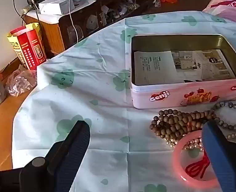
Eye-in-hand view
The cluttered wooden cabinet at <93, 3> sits 50 inches from the camera.
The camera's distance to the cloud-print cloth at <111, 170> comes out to 9 inches.
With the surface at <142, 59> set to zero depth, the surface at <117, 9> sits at 51 inches.
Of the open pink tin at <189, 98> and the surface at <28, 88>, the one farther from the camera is the surface at <28, 88>.
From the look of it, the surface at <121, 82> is 13 inches from the camera.
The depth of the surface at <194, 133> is 9 inches.
